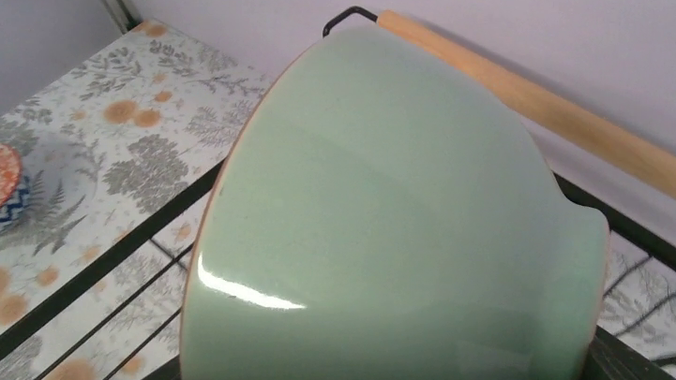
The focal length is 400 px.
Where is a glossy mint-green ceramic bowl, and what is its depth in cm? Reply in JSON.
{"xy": [395, 285], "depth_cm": 7.5}
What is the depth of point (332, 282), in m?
0.073
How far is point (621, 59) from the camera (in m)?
0.254
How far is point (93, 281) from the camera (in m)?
0.236
